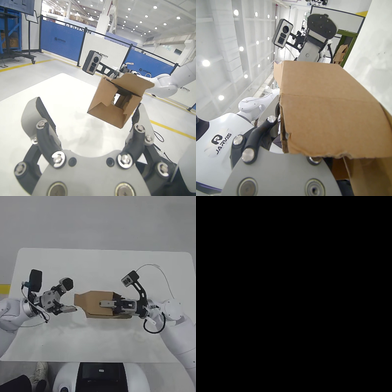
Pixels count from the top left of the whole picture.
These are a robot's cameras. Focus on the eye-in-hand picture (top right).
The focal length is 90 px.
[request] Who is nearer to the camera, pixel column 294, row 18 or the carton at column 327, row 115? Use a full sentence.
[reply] Out of pixel column 294, row 18 and the carton at column 327, row 115, closest to the camera is the carton at column 327, row 115.
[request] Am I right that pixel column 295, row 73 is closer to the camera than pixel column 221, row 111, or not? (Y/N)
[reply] Y
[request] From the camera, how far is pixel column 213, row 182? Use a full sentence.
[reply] Pixel column 213, row 182 lies at roughly 0.8 feet from the camera.
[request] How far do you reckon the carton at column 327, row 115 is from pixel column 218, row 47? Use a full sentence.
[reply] The segment joining the carton at column 327, row 115 and pixel column 218, row 47 has a length of 17.6 feet.
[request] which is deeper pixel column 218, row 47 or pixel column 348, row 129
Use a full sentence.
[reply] Of pixel column 218, row 47 and pixel column 348, row 129, the more distant from the viewpoint is pixel column 218, row 47.
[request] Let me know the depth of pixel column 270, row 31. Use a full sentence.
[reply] From where the picture was taken, pixel column 270, row 31 is about 19.2 feet away.
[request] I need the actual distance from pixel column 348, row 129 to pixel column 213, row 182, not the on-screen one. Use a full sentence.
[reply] Taking depth into account, pixel column 348, row 129 and pixel column 213, row 182 are 1.4 feet apart.
